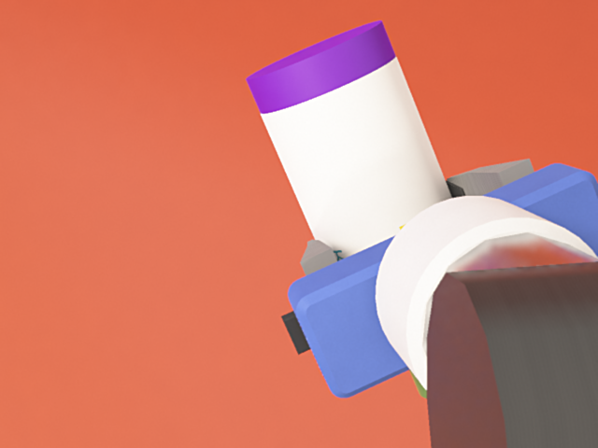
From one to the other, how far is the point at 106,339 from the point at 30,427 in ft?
0.605

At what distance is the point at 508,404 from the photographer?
0.506 ft

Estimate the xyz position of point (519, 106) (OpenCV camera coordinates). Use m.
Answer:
(0.430, -0.229, 1.871)

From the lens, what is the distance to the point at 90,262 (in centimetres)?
165.9

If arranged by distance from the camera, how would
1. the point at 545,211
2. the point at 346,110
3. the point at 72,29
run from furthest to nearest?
the point at 72,29 → the point at 346,110 → the point at 545,211

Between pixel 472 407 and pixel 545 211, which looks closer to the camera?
pixel 472 407

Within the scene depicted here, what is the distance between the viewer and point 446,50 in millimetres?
1950

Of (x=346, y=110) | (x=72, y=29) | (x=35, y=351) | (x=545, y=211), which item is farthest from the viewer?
(x=72, y=29)

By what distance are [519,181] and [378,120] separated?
0.072 meters

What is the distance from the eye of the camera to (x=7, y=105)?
6.071 ft

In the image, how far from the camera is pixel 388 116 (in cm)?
36.9

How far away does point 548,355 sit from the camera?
159 mm

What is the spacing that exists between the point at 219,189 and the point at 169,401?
41.8 cm

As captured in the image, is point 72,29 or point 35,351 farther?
point 72,29

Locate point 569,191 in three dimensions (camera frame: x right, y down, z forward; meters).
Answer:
(0.084, -0.010, 0.296)

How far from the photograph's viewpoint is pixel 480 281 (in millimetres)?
176

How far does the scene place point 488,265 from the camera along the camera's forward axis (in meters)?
0.234

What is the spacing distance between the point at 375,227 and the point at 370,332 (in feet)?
0.281

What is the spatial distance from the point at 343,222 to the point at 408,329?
12.8 centimetres

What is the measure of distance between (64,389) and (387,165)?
4.141 feet

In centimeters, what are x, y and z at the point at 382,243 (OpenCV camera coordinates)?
(2.7, 0.6, 31.2)

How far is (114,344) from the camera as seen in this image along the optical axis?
157.4 cm

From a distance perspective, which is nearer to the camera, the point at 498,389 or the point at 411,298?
the point at 498,389
